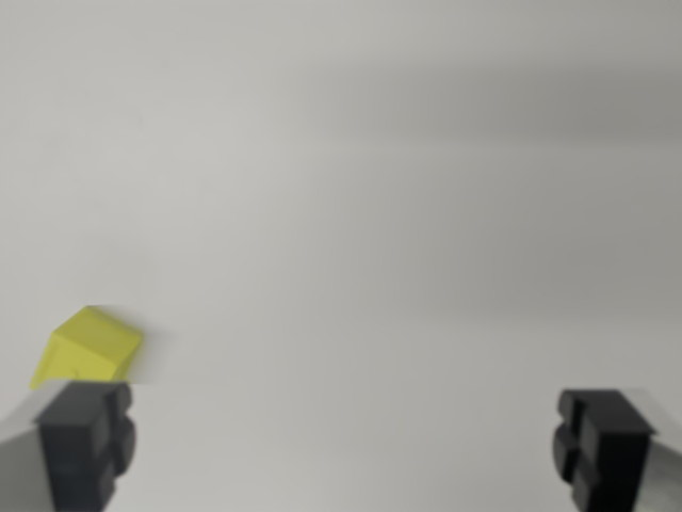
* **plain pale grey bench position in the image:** [352, 160]
